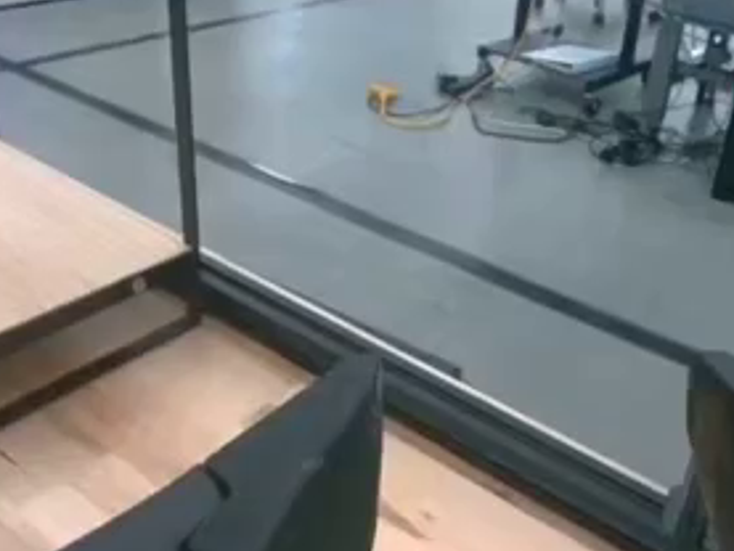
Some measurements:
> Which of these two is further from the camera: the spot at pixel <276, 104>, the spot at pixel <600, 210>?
The spot at pixel <276, 104> lies farther out.
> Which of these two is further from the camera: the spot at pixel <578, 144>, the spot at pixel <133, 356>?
The spot at pixel <578, 144> lies farther out.
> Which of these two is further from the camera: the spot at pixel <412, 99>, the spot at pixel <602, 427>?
The spot at pixel <412, 99> lies farther out.
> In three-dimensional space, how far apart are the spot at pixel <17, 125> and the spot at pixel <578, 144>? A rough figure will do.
About 1.9 m, straight-line.
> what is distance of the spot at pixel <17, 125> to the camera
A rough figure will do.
The spot at pixel <17, 125> sits about 2.9 m away.
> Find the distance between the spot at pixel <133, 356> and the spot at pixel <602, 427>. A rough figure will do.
roughly 1.4 m
